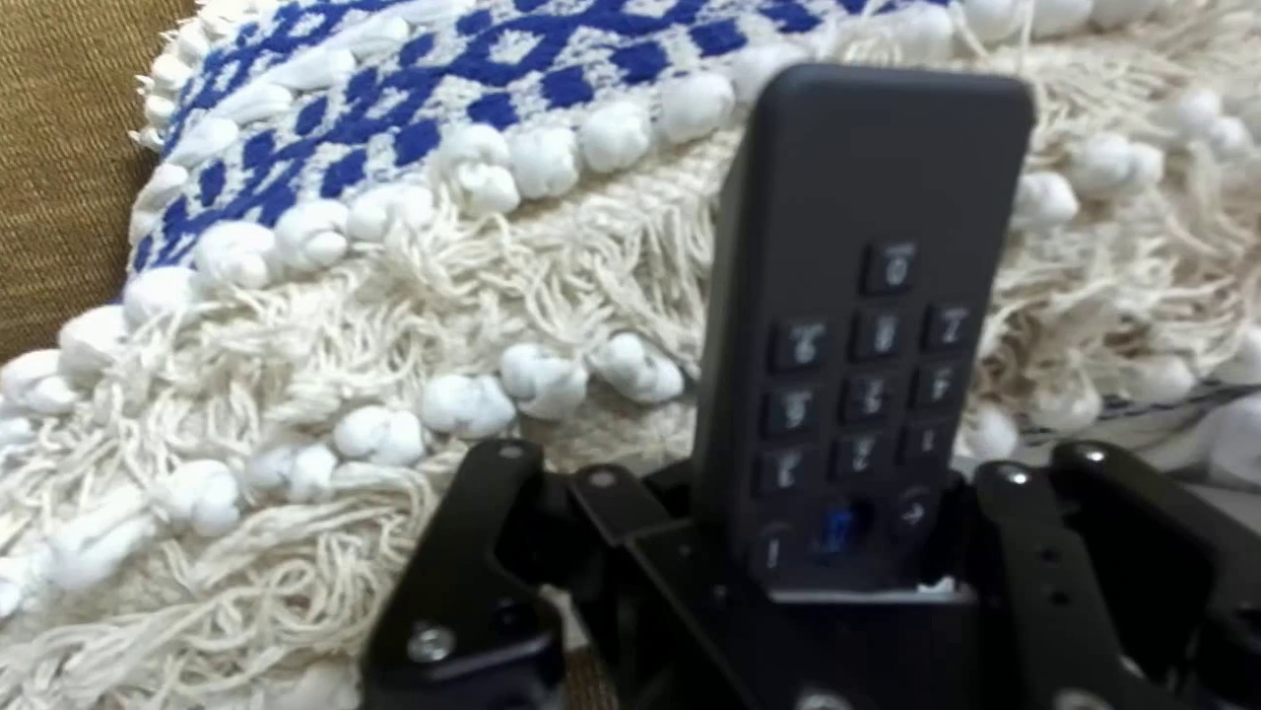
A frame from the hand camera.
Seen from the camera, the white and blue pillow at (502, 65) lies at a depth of 21 centimeters.
